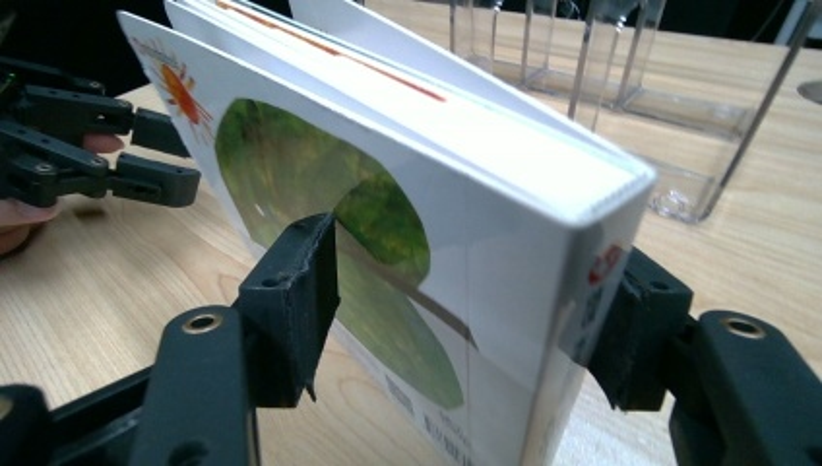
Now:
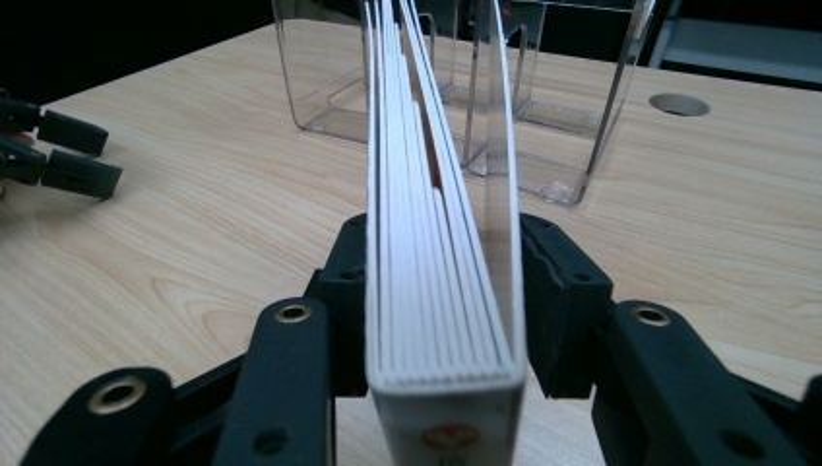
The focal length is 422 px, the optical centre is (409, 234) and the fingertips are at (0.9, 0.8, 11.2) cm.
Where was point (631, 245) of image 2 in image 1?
[774, 279]
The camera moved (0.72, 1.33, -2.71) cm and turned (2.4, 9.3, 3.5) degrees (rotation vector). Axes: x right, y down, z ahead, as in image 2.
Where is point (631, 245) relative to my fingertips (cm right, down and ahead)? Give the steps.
In image 1: (774, 279)
Lens distortion: small
Corrected for the turn = (774, 279) rotated by (-2.4, -9.3, -3.5) degrees = (672, 273)
Parallax in x = 672 - 631 = 41 px
Pixels from centre = 672 - 409 = 263 px
Depth = (focal length × move right - pixels from centre × move ahead) / parallax = (422 × 0.72 - 263 × (-2.71)) / 41 = (303.84 - (-712.73)) / 41 = 1016.57 / 41 = 24.8 cm
Right of the camera = (x - centre x) × depth / focal length = (631 - 409) × 24.8 / 422 = 13.0 cm
Down from the camera = (y - centre y) × depth / focal length = (245 - 234) × 24.8 / 422 = 0.6 cm
Offset = (right, down, depth) - fingertips = (13.0, 0.6, 24.8) - (0.9, 0.8, 11.2) = (12.1, -0.2, 13.6) cm
Between the fingers? no
